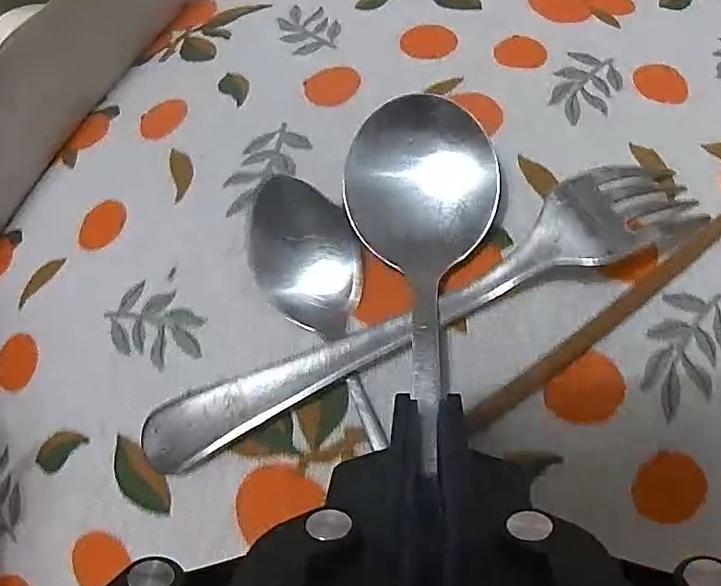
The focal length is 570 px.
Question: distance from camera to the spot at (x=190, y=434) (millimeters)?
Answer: about 147 mm

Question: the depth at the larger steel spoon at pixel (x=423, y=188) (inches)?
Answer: about 6.2 in

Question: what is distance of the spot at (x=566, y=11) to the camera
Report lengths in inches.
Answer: about 7.6 in

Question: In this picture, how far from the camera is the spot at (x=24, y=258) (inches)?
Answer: about 7.4 in

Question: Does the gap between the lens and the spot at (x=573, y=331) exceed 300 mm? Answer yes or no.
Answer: no

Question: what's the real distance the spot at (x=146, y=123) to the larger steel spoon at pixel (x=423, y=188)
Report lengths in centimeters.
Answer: about 12.0 cm

